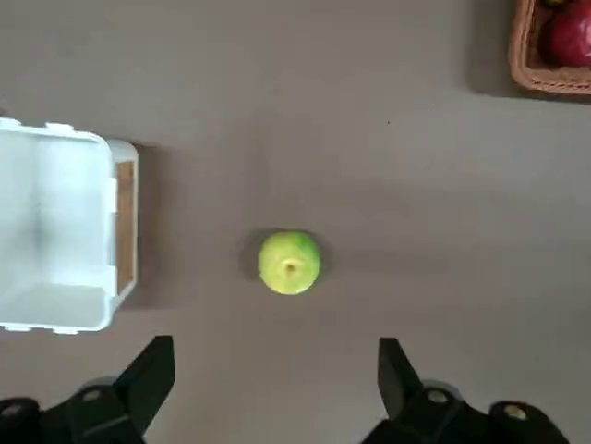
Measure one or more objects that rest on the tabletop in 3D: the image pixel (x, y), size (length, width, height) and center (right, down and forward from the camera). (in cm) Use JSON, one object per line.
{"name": "green apple", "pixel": [289, 262], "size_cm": [7.6, 7.5, 6.4], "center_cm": [-0.9, 4.8, 47.2]}

